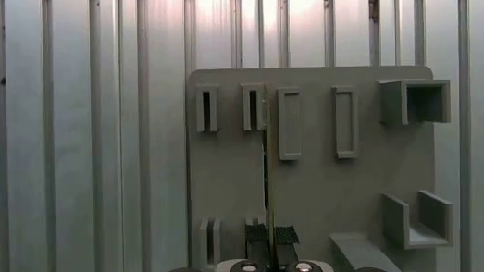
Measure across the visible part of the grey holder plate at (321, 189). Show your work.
Actual size ≈ 20.6 cm
Edge pixels: (189, 170), (433, 164)
Size in the image = sqrt((433 - 189)^2 + (170 - 164)^2) = 244 px
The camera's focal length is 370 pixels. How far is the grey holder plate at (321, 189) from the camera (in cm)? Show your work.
Depth = focal length * actual size / size in the image = 370 * 20.6 / 244 = 31.2 cm
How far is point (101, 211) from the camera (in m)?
0.308
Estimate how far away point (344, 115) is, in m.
0.297
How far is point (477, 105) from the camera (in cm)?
31.9
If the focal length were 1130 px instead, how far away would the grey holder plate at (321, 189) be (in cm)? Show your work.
Depth = focal length * actual size / size in the image = 1130 * 20.6 / 244 = 95.4 cm
